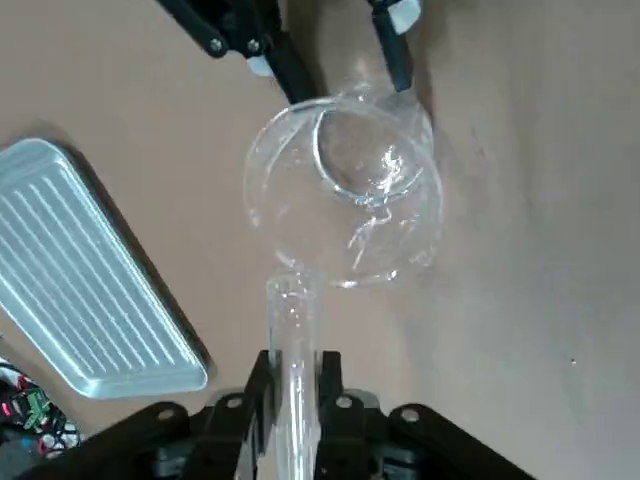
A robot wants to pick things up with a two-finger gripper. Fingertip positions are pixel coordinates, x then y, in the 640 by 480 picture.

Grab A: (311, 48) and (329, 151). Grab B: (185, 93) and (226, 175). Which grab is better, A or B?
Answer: A

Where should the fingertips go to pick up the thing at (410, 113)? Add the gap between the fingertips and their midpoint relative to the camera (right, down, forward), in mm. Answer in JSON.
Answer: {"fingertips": [[323, 67], [327, 134]], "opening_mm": 33, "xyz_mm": [2, -74, 200]}

